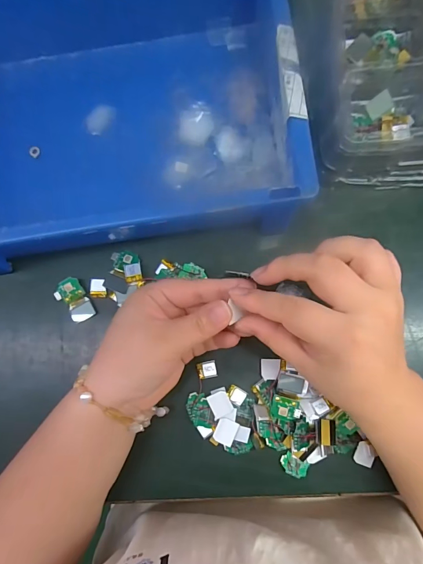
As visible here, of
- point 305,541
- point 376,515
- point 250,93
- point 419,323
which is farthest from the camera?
point 250,93

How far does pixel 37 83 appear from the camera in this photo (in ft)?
1.184

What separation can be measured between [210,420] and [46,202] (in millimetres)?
242

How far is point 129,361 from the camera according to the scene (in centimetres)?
23.3

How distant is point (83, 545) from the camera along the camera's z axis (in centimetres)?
26.4

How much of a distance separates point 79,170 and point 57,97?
7.2 cm

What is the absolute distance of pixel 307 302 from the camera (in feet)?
0.693

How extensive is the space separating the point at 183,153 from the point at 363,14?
0.179m

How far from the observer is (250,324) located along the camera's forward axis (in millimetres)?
238

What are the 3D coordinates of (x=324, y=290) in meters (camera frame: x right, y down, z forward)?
(0.066, 0.007, 0.207)

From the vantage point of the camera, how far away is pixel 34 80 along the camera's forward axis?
14.23 inches

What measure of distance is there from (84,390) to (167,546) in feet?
0.397

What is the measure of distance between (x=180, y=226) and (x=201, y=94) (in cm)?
11.8

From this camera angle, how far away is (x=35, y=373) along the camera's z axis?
0.325m

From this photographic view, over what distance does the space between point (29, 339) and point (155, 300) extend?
153 mm

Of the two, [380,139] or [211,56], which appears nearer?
[380,139]

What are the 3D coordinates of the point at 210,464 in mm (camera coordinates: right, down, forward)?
(-2, 164, 289)

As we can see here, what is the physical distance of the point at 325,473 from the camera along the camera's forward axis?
0.298m

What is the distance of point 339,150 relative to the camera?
0.287 meters

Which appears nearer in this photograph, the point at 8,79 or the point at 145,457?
the point at 145,457

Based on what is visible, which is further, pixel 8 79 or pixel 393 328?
pixel 8 79

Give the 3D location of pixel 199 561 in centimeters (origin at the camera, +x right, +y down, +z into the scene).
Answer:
(-0.8, 17.3, 19.1)

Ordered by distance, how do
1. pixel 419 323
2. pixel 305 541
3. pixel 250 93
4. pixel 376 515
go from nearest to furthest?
pixel 305 541 < pixel 376 515 < pixel 419 323 < pixel 250 93
